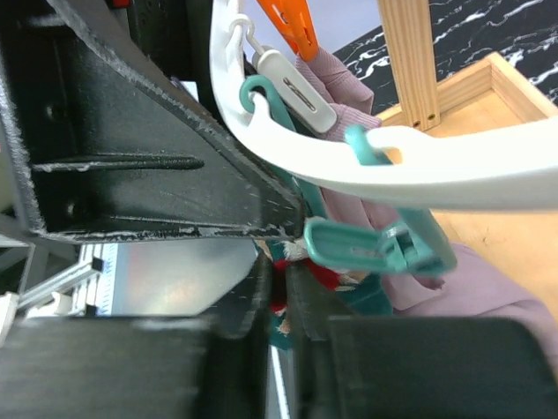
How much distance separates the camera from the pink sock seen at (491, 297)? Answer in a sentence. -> The image puts the pink sock seen at (491, 297) at a depth of 33.1 cm.
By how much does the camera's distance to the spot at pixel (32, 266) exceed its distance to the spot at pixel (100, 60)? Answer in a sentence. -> Behind the spot at pixel (100, 60), at a greater camera distance, sits the spot at pixel (32, 266), by 197.7 cm.
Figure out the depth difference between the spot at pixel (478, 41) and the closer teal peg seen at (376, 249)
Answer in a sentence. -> Measured from the camera, the spot at pixel (478, 41) sits behind the teal peg seen at (376, 249) by 43.0 cm.
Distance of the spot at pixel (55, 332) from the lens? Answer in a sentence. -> The camera is separated from the spot at pixel (55, 332) by 3.3 cm.
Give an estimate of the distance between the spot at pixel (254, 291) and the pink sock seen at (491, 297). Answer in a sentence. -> A string stretched from the spot at pixel (254, 291) to the pink sock seen at (491, 297) would measure 32.1 cm.
